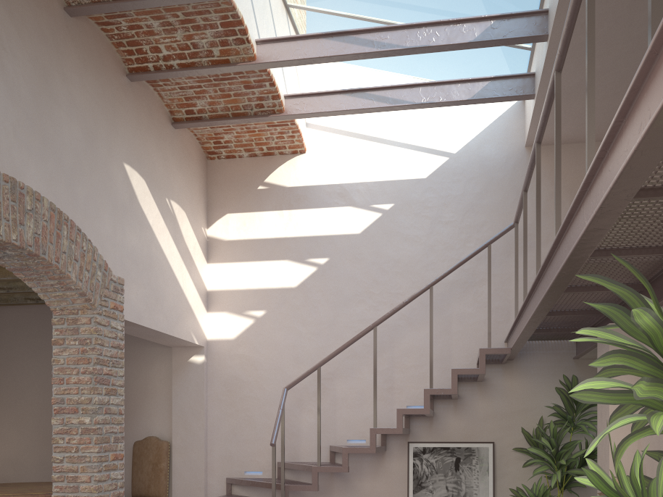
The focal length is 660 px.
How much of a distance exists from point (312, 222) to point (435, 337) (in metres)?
1.88

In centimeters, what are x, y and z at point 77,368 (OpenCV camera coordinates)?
(-201, 93, 518)

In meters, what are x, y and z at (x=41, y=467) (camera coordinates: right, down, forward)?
(-3.45, 2.53, 7.48)

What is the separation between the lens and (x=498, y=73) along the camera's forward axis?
723cm

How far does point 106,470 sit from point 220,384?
236 cm

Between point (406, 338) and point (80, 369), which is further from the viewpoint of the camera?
point (406, 338)

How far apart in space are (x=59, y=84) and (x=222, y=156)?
2837 mm

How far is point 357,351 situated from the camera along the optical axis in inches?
281

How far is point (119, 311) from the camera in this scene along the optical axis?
563cm

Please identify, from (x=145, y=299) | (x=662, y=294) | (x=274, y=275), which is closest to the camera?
(x=662, y=294)

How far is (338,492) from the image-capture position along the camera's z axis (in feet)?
22.2

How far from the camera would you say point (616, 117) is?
7.05ft

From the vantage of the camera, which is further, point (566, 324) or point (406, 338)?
point (406, 338)

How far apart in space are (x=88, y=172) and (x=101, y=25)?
120cm

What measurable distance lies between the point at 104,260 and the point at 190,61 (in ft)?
6.11

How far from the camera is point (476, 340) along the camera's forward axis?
6926mm

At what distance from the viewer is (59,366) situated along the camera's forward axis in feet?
17.1

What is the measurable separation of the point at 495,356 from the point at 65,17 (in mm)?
4611

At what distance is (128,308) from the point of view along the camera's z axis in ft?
19.0

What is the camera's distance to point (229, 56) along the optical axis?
612 centimetres

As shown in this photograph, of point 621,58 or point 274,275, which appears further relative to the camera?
point 274,275

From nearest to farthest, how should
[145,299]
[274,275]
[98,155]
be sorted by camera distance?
[98,155], [145,299], [274,275]

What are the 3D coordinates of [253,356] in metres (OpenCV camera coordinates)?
(-0.87, 1.18, 7.35)
